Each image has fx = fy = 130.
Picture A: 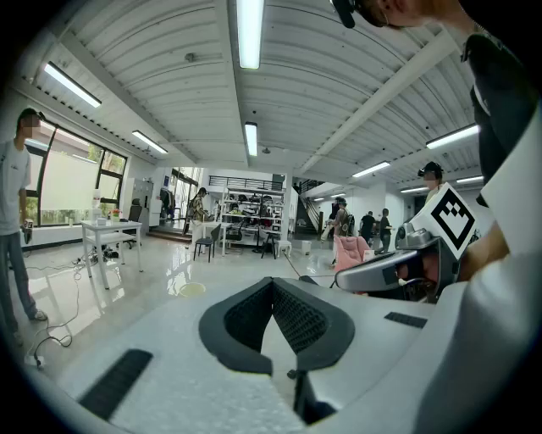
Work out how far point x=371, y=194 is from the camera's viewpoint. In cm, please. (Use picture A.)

441 cm

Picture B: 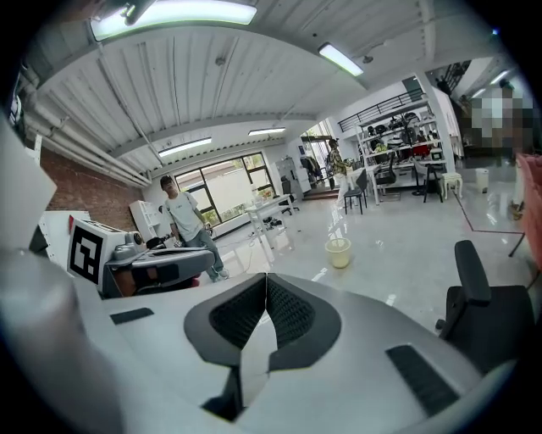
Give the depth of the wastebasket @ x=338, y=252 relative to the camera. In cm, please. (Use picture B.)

114 cm

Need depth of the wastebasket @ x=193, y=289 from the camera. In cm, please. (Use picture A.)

119 cm

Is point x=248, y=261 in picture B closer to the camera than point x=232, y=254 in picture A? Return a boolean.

True

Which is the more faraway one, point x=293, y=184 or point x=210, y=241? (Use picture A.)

Point x=293, y=184

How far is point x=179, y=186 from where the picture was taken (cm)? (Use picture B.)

384 cm

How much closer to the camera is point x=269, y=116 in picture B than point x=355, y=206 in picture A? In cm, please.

230 cm

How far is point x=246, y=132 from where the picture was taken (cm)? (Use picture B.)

360 cm

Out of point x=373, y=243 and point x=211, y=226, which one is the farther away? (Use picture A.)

Point x=373, y=243

